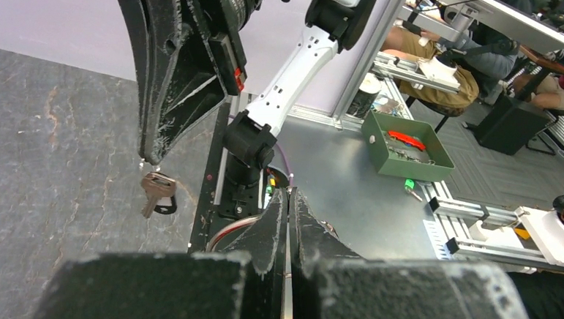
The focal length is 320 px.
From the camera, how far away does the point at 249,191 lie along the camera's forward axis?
2.026 ft

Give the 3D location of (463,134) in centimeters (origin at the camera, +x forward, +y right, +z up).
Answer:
(289.8, 171.0, 23.1)

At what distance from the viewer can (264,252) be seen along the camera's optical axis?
0.255 ft

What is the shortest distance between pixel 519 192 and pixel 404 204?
2.398 metres

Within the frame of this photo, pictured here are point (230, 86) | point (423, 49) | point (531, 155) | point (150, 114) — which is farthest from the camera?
point (531, 155)

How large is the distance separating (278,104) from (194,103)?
0.945 ft

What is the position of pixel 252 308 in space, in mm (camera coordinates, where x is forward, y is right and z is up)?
(40, -4, -19)

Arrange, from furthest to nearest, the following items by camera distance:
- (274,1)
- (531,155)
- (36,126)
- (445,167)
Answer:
(531,155)
(445,167)
(274,1)
(36,126)

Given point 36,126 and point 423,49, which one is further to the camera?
point 423,49

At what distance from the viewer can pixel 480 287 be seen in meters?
0.031

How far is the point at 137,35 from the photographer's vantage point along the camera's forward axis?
0.211m

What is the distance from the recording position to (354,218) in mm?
654

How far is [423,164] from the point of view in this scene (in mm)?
763

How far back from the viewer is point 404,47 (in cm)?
144.9

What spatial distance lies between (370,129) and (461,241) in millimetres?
354

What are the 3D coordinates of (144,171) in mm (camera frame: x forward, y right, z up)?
(584, -250, -22)

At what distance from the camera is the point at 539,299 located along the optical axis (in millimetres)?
698

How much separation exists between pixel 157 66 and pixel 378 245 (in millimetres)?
547

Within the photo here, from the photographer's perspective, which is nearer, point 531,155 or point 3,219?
point 3,219

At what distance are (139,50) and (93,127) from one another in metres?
0.488

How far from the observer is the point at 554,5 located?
3719mm

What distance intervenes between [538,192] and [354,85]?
105.35 inches

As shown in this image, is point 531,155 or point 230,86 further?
point 531,155
